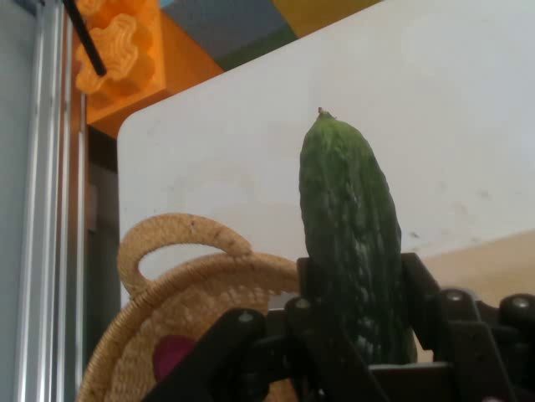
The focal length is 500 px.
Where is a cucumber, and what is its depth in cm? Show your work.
Location: (348, 209)
Edges: (306, 244), (400, 230)
Span in the image = √((400 - 306)² + (244 - 230)²) = 95 px
Physical span ≈ 3.2 cm
Distance from the camera = focal length · physical span / span in the image = 500 · 3.2 / 95 = 16.8 cm
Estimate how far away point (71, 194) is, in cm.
63.8
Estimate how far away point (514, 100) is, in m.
0.411
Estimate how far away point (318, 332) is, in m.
0.116
